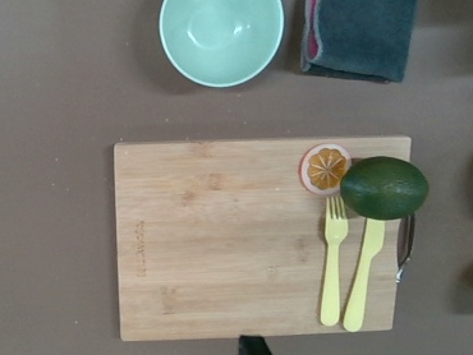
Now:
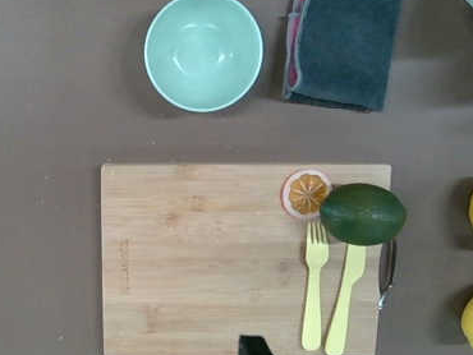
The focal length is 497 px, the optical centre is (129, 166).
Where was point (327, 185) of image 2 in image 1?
[347, 159]
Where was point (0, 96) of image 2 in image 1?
[5, 75]
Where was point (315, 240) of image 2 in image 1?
[334, 215]
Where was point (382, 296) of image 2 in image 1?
[400, 270]
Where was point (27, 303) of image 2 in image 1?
[40, 288]
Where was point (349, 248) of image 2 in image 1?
[368, 222]
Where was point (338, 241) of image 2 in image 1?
[357, 216]
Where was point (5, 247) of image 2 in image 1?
[16, 232]
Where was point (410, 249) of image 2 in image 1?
[429, 221]
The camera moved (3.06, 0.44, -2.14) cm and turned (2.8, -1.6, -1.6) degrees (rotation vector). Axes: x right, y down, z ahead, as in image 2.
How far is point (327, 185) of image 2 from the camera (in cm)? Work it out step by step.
In image 1: (347, 159)
Lens distortion: small
Corrected for the turn = (347, 159) rotated by (-2.8, 1.6, 1.6) degrees = (364, 190)
Parallax in x = 364 − 327 = 37 px
Pixels from centre = 364 − 129 = 235 px
Depth = (focal length × move right − pixels from centre × move ahead) / parallax = (497 × 3.06 − 235 × (-2.14)) / 37 = (1520.82 − (-502.9)) / 37 = 2023.72 / 37 = 54.7 cm
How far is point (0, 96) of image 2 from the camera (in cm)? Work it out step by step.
In image 1: (5, 75)
Lens distortion: small
Corrected for the turn = (5, 75) rotated by (-2.8, 1.6, 1.6) degrees = (23, 97)
Parallax in x = 23 − 0 = 23 px
Pixels from centre = 23 − 129 = -106 px
Depth = (focal length × move right − pixels from centre × move ahead) / parallax = (497 × 3.06 − (-106) × (-2.14)) / 23 = (1520.82 − 226.84) / 23 = 1293.98 / 23 = 56.3 cm
